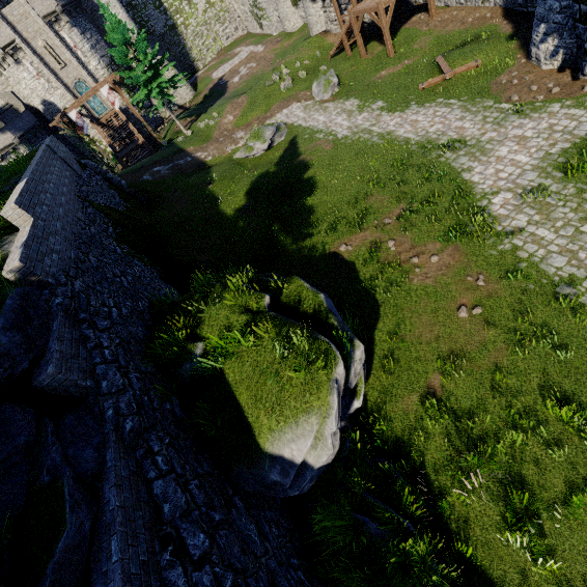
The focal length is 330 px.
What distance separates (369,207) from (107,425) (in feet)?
40.5

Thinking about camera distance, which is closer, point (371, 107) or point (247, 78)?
point (371, 107)

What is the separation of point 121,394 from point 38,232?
588 cm

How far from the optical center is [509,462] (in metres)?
7.27

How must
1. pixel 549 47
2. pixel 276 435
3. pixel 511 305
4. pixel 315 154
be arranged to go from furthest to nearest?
pixel 315 154 > pixel 549 47 > pixel 511 305 > pixel 276 435

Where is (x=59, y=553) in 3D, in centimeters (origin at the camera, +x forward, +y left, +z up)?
(446, 312, -346)

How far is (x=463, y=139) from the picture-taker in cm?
1434

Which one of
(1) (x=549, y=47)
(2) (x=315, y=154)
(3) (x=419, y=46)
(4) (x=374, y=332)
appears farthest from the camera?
(3) (x=419, y=46)

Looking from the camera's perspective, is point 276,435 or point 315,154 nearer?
point 276,435

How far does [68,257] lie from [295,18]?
42.9m

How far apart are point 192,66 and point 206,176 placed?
3845 centimetres

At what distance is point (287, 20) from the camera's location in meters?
38.7

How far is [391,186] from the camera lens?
578 inches

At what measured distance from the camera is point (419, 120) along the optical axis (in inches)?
658

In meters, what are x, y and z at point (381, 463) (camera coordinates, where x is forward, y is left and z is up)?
(8.32, -2.15, -4.16)

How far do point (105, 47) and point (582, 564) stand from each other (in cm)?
5244

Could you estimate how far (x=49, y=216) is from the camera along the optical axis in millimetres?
10855

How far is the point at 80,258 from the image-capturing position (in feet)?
34.5

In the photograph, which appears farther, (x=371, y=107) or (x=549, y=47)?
(x=371, y=107)

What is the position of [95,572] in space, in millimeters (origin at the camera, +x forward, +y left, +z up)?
(4778, 2809, -3967)

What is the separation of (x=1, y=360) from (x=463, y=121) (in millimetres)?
18243

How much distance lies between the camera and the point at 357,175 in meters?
16.3

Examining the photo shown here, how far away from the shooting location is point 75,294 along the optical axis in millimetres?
8460
